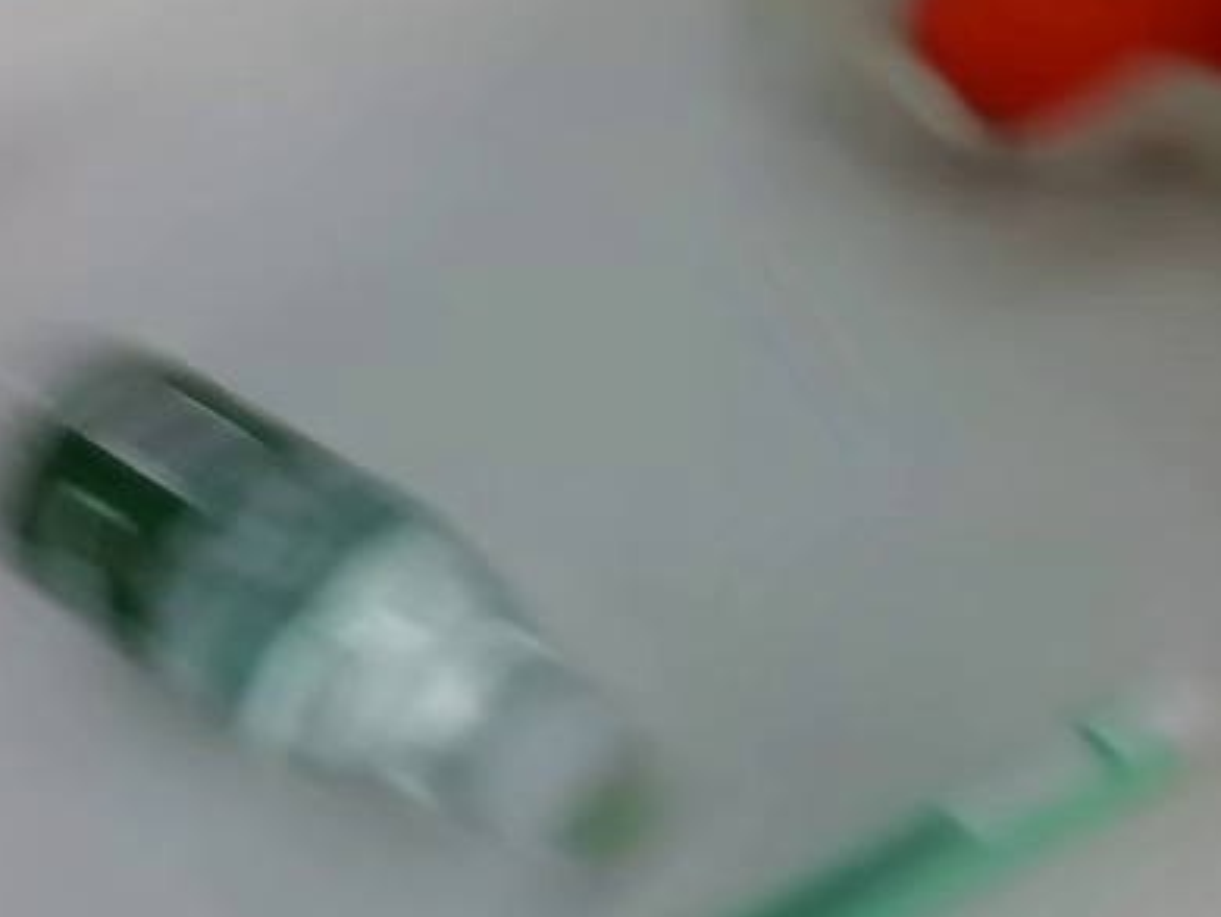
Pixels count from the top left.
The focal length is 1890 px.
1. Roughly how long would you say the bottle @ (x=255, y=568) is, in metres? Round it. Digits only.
0.14
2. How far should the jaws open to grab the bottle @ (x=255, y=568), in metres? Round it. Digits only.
0.05
